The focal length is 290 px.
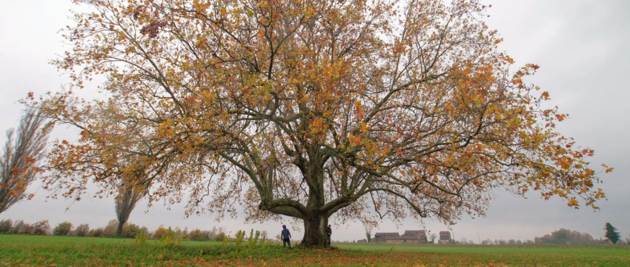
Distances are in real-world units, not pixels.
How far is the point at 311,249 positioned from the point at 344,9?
36.7 ft

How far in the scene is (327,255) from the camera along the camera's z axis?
41.5ft

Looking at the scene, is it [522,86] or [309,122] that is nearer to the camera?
[522,86]

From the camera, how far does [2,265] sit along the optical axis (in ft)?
23.9

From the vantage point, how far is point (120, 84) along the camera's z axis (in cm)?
1142

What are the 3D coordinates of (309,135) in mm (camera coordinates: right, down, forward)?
(-203, 77, 10977)

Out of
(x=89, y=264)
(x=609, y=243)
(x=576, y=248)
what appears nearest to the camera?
(x=89, y=264)

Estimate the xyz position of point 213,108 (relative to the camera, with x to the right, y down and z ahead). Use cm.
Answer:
(-318, -79, 913)

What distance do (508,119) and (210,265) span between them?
9420 mm

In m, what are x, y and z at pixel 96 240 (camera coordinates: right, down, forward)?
(-14.31, 7.03, 19.19)

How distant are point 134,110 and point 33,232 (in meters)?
26.3

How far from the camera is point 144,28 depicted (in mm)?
9414

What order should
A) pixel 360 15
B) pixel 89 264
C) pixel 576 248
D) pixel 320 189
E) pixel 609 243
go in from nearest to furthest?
1. pixel 89 264
2. pixel 360 15
3. pixel 320 189
4. pixel 576 248
5. pixel 609 243

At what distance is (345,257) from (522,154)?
7.57 m

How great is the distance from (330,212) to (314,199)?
1.11 meters

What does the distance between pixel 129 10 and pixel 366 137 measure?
9.00 meters

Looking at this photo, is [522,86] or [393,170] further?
[393,170]

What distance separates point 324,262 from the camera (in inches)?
403

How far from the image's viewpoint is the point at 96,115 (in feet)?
36.9

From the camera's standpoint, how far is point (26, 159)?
674 cm

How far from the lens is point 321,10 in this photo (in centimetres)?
1023

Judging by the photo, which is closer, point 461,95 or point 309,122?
point 461,95

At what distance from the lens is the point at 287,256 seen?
11.7m
